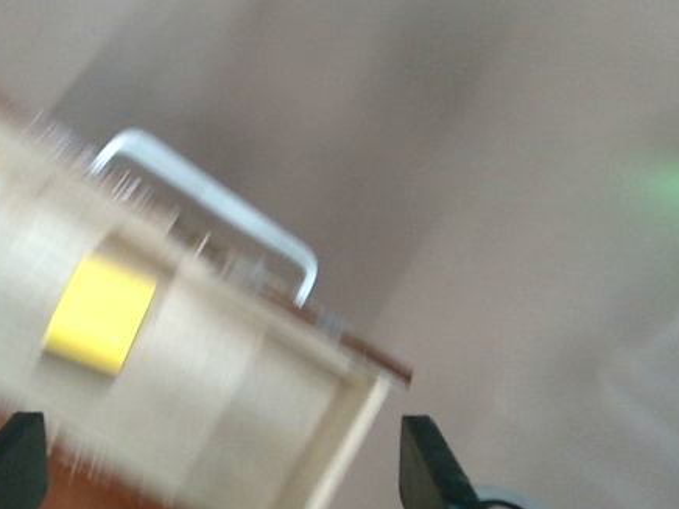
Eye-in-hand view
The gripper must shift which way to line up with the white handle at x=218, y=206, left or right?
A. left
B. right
A

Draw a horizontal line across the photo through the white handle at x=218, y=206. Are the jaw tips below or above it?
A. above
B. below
B

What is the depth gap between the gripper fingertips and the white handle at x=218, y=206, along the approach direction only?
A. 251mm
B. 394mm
B

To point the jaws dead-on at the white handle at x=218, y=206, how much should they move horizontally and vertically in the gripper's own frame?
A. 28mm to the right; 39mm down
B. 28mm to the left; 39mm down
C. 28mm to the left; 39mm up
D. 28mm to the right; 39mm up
C

